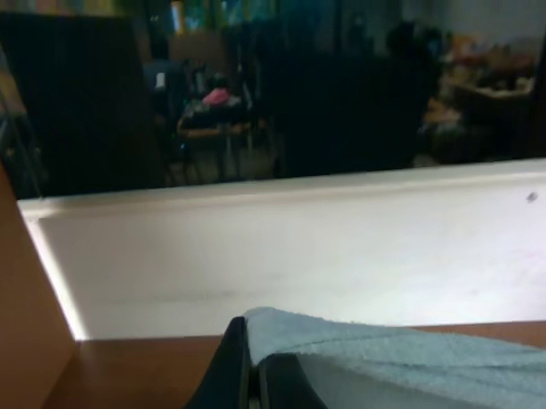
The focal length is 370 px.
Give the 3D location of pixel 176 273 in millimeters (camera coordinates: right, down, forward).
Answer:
(-220, 157, 836)

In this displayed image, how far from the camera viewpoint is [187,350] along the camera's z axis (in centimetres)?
88.0

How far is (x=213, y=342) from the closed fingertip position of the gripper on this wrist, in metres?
0.87

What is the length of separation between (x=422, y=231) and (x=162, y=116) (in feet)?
2.02

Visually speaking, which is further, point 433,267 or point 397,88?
point 433,267

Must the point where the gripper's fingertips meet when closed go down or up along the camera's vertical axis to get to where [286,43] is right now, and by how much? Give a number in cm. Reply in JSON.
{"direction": "up", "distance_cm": 35.6}

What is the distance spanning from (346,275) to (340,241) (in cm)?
9.3

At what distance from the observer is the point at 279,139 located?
0.82m

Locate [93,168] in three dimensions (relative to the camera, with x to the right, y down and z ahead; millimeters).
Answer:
(-431, -86, 868)

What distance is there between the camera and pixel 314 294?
2.828ft

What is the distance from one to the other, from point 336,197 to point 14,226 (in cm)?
64.4

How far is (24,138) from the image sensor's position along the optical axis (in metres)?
0.82

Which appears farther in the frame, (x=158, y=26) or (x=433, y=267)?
(x=433, y=267)

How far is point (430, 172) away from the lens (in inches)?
29.04

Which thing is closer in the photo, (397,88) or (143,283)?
(397,88)

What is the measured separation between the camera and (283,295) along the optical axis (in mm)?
864

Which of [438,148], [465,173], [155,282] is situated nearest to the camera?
[465,173]

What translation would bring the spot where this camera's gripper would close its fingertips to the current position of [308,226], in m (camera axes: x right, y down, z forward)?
(0.079, 0.013, 0.687)

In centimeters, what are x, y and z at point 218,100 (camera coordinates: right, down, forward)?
(-11.8, -22.6, 79.8)

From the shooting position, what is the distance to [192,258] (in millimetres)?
818

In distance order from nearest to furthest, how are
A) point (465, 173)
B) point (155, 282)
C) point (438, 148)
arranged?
1. point (465, 173)
2. point (438, 148)
3. point (155, 282)

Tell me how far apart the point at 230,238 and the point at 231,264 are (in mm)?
69

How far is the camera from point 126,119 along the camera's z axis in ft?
2.69

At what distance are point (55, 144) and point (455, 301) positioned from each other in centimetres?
100.1

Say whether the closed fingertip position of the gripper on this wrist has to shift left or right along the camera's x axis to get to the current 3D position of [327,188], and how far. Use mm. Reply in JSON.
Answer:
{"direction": "right", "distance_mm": 111}

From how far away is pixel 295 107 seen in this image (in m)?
0.79

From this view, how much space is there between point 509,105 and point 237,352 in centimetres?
85.2
